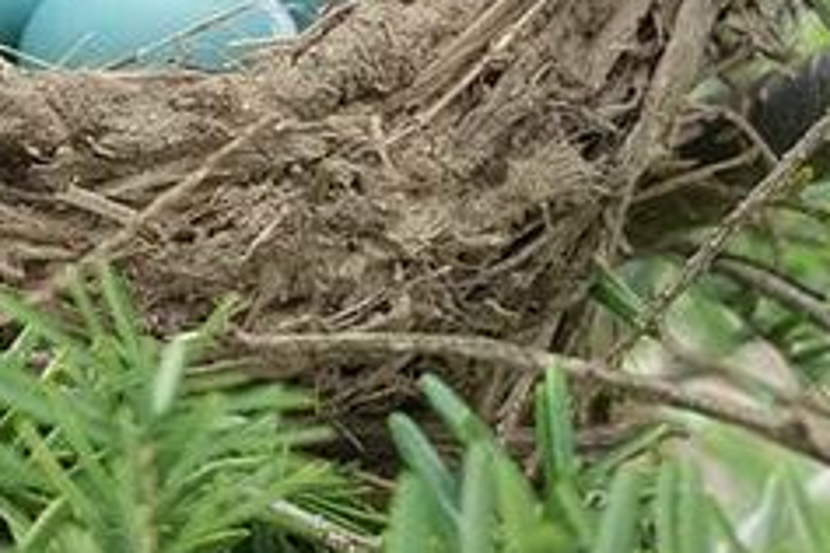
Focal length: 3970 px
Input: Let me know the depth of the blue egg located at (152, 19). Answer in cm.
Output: 46.4
